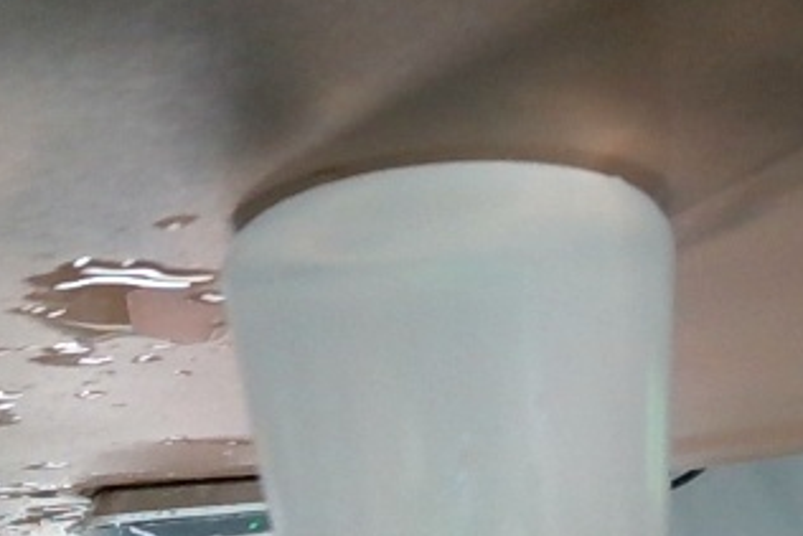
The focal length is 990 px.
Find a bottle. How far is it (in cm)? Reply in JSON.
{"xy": [458, 382], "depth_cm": 12.8}
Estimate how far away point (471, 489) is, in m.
0.13
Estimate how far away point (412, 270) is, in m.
0.13
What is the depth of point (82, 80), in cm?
9.6
